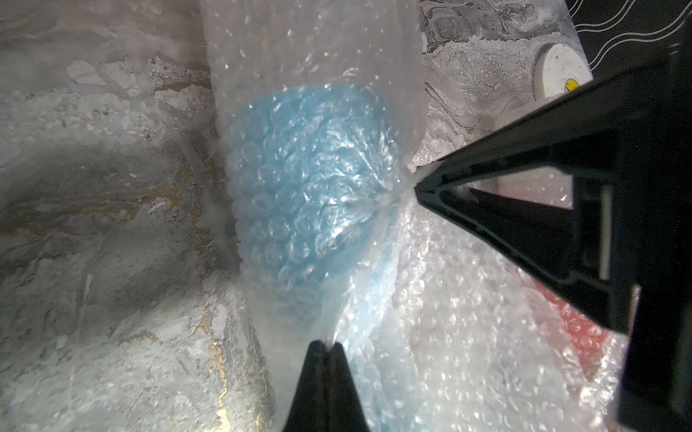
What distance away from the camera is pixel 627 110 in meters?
0.066

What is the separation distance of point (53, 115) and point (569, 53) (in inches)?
19.36

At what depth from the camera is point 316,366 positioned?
8.0cm

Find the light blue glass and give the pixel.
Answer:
(304,184)

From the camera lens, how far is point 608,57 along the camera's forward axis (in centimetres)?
40.9

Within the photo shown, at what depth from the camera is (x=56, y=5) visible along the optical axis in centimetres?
12.6

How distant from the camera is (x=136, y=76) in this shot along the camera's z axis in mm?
140

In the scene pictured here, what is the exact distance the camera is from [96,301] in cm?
12.5

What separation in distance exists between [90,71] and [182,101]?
44 millimetres

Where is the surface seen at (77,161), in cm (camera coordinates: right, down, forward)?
(-13.7, -2.6, 12.5)

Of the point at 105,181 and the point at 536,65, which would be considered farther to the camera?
the point at 536,65

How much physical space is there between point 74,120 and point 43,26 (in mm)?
46

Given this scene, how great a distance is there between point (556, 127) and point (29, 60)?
0.227 metres

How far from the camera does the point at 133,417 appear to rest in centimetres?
12.7

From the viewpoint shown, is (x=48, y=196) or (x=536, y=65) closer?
(x=48, y=196)

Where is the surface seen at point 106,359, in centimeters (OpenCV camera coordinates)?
(-12.0, 6.7, 12.4)

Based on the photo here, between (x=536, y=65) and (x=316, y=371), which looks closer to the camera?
(x=316, y=371)

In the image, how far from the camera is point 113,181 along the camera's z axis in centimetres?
13.1
